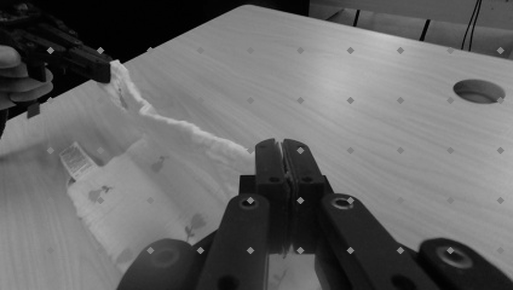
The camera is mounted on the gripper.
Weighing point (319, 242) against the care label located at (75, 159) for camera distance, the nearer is point (319, 242).
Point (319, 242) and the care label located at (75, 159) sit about 15 in from each other.
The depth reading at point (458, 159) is 10 in.
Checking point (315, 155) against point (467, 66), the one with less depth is point (315, 155).
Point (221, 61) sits 19 in from the camera.
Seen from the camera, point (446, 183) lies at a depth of 9 in.
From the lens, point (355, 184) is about 10 in away.
